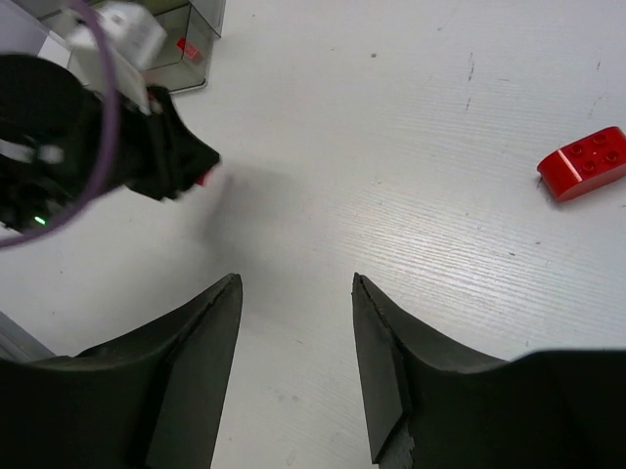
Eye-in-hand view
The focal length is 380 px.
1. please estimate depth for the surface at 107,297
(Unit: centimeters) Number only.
49.7
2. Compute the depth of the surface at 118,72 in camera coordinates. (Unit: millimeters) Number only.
273
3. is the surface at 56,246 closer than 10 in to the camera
No
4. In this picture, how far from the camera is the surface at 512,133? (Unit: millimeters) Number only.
349
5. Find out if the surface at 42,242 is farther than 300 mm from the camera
Yes
